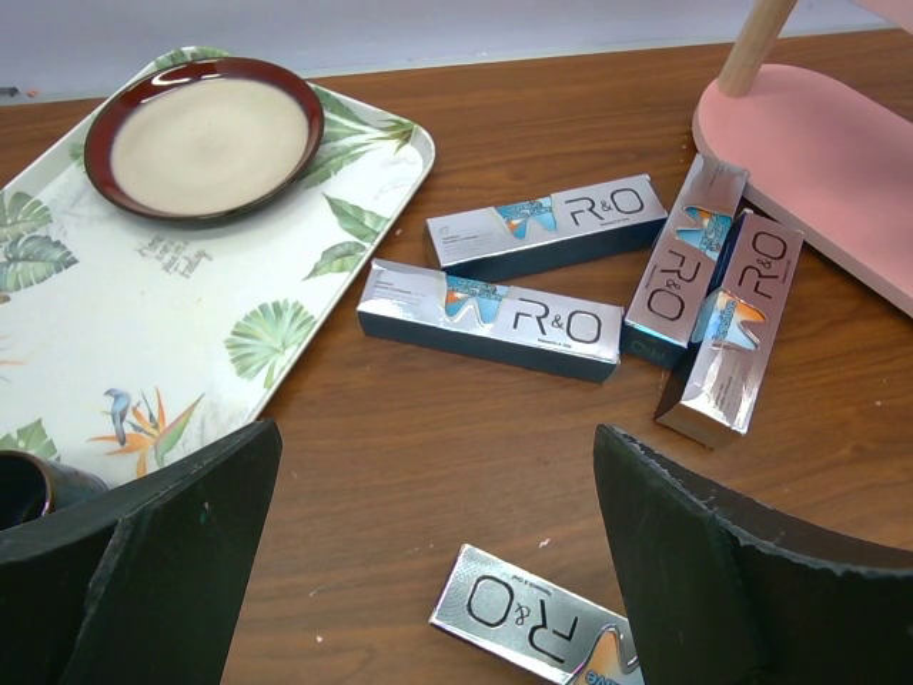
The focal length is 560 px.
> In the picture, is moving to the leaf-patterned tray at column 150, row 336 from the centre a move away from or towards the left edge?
towards
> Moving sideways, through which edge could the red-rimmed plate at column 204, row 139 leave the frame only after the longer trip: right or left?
right
